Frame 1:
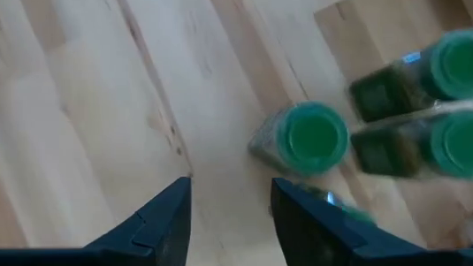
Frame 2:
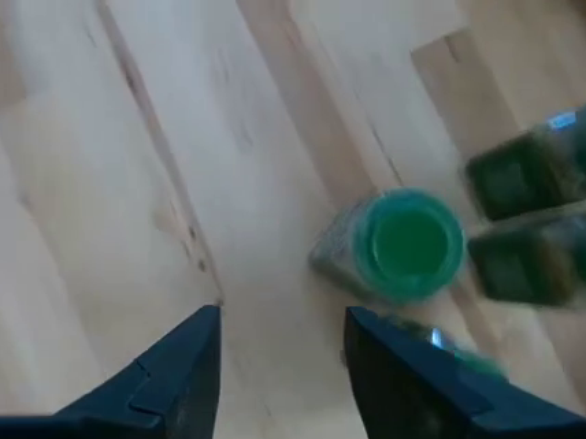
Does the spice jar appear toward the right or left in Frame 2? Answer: right
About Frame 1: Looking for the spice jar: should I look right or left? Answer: right
